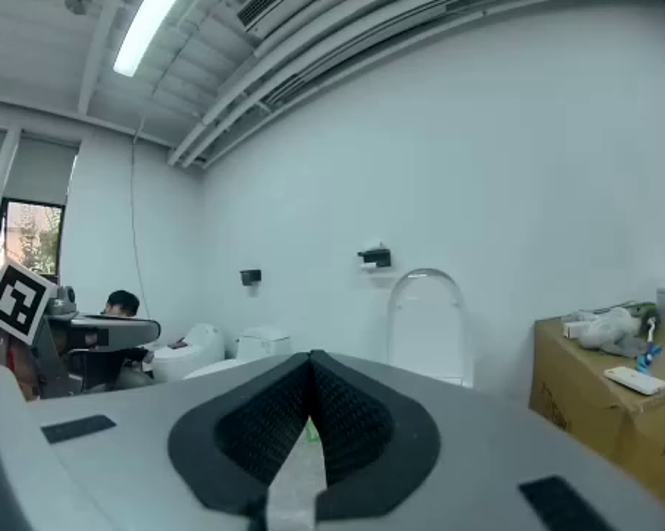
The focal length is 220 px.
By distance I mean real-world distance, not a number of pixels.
Between the spot at column 195, row 285 and the spot at column 338, row 173, the distance is two hundred five centimetres.
In the real scene, the spot at column 338, row 213 and the spot at column 157, row 250 are separated by two hundred centimetres, point to point.
Relative to the camera, the spot at column 195, row 285 sits at a depth of two hundred thirty-three centimetres.
